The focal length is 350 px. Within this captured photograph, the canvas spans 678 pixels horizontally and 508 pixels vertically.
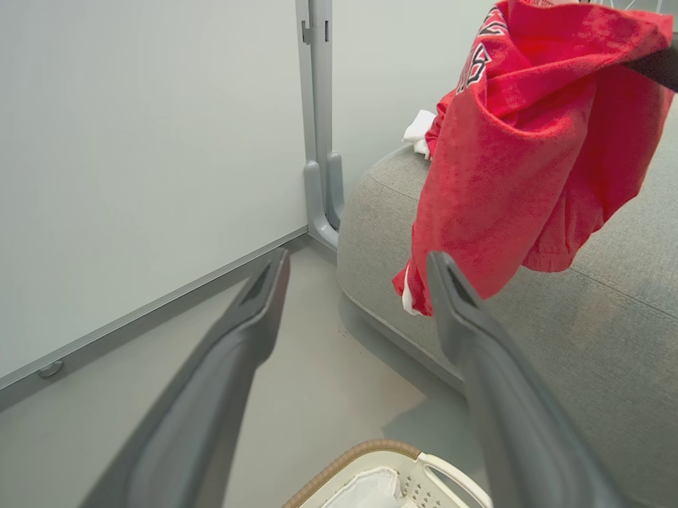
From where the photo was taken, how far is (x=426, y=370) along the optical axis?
583 millimetres

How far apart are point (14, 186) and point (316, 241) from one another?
1.857 feet

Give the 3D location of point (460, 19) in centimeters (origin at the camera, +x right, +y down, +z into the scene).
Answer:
(30.7, -59.2, 83.8)

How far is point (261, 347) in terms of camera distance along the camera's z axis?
8.8 centimetres

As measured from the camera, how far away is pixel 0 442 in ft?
1.43

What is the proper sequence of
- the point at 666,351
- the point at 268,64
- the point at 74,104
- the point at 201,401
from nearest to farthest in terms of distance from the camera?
the point at 201,401 < the point at 666,351 < the point at 74,104 < the point at 268,64

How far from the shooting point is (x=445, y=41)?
0.84 m

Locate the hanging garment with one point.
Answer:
[530,142]

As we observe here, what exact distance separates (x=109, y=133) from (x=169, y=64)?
0.418 feet

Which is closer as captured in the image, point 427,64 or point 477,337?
point 477,337

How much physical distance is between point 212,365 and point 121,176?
1.775 feet

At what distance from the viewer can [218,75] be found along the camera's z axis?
531 millimetres

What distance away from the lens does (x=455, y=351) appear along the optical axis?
8.8 centimetres

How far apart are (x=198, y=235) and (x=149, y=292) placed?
0.437 ft

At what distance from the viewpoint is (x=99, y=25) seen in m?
0.40

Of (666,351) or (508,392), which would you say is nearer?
(508,392)

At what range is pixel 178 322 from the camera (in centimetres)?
62.7

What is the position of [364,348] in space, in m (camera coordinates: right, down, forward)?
(0.045, 0.168, 0.619)
